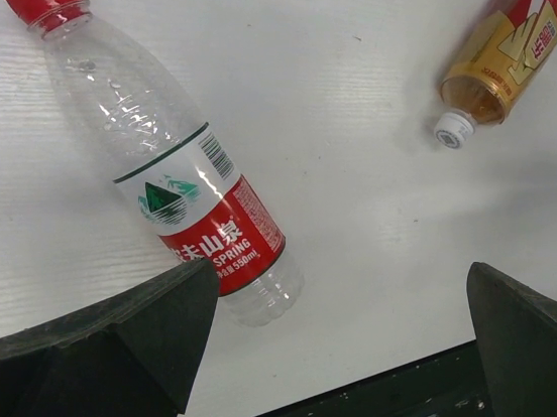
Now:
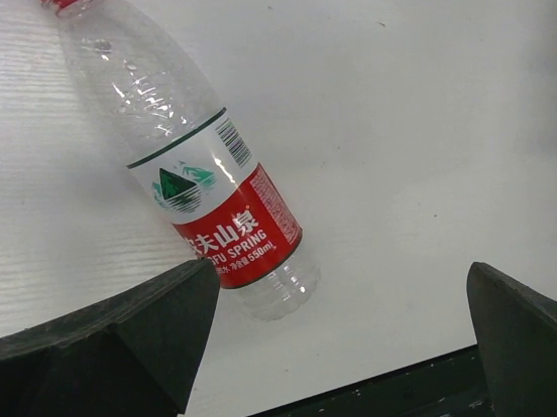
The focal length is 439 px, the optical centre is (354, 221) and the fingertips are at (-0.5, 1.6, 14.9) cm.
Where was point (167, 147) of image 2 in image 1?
[152, 162]
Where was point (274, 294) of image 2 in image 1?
[260, 301]
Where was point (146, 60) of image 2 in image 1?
[130, 79]
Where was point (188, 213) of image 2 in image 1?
[173, 224]
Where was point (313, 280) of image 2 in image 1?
[297, 286]
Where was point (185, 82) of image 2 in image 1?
[168, 99]
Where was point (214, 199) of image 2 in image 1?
[199, 211]
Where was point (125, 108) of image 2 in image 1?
[110, 125]
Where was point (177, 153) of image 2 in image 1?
[162, 167]
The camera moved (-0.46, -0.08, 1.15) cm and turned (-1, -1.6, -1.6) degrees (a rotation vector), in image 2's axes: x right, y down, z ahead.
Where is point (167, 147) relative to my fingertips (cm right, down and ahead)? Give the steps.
Same point in image 1: (152, 162)
Lens distortion: small
With the camera's turn undone = (152, 162) rotated by (1, 1.6, 1.6) degrees = (168, 150)
Shift in y = 150 - 147 = 3 px, too small to triangulate
Estimated depth ≈ 22.1 cm
Right of the camera = (x - centre x) × depth / focal length = (167 - 354) × 22.1 / 439 = -9.4 cm
Down from the camera = (y - centre y) × depth / focal length = (147 - 221) × 22.1 / 439 = -3.7 cm
From the fingertips = (right, down, depth) - fingertips = (-9.4, -3.7, 22.1) - (-0.5, 1.6, 14.9) = (-8.9, -5.3, 7.2) cm
Between the fingers? no
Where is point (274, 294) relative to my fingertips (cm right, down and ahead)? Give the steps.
Same point in image 1: (260, 301)
Lens distortion: small
With the camera's turn undone = (260, 301) rotated by (1, 1.6, 1.6) degrees = (271, 290)
Shift in y = 290 - 294 = -4 px, too small to triangulate
Estimated depth ≈ 26.6 cm
Right of the camera = (x - centre x) × depth / focal length = (274 - 354) × 26.6 / 439 = -4.8 cm
Down from the camera = (y - centre y) × depth / focal length = (294 - 221) × 26.6 / 439 = 4.4 cm
From the fingertips = (right, down, depth) - fingertips = (-4.8, 4.4, 26.6) - (-0.5, 1.6, 14.9) = (-4.3, 2.8, 11.7) cm
Between the fingers? no
